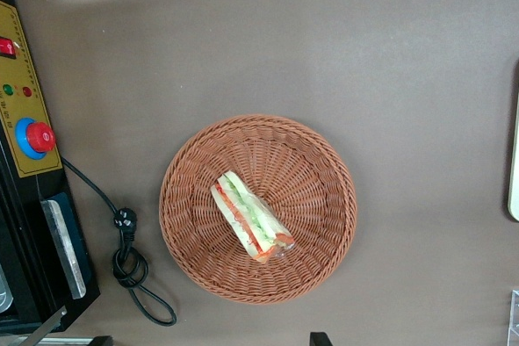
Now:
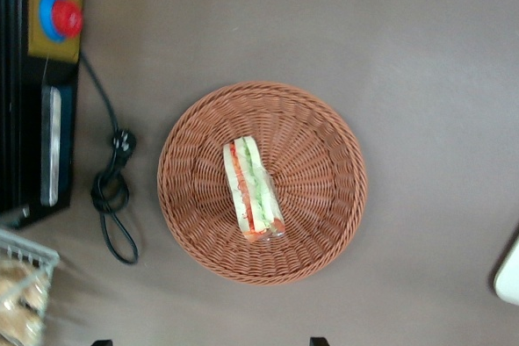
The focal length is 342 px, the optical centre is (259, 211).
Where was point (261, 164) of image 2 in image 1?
[248, 191]
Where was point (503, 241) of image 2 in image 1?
[499, 170]
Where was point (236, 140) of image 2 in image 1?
[219, 179]
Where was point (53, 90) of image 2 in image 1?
[49, 200]
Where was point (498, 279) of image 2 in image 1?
[511, 206]
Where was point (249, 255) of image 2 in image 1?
[273, 276]
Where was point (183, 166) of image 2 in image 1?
[182, 219]
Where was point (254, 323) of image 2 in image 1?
[303, 336]
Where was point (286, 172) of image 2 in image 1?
[274, 189]
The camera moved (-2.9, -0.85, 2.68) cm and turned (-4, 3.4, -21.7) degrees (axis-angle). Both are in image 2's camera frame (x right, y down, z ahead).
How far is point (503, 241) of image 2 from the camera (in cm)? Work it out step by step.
Same point in image 1: (499, 170)
Lens distortion: small
With the camera's turn undone = (499, 170) rotated by (4, -3.4, 21.7) degrees = (473, 233)
Parallax in x = 473 − 503 = -30 px
Pixels from centre = 473 − 259 = 214 px
Depth = (focal length × move right − pixels from centre × move ahead) ÷ parallax = (342 × (-2.9) − 214 × 2.68) ÷ (-30) = (-991.8 − 573.52) ÷ (-30) = -1565.32 ÷ (-30) = 52.2 cm
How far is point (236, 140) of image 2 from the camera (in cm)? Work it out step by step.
Same point in image 1: (219, 179)
Lens distortion: small
With the camera's turn undone = (219, 179) rotated by (4, -3.4, 21.7) degrees = (218, 138)
Parallax in x = 218 − 236 = -18 px
Pixels from centre = 218 − 259 = -41 px
Depth = (focal length × move right − pixels from centre × move ahead) ÷ parallax = (342 × (-2.9) − (-41) × 2.68) ÷ (-18) = (-991.8 − (-109.88)) ÷ (-18) = -881.92 ÷ (-18) = 49.0 cm
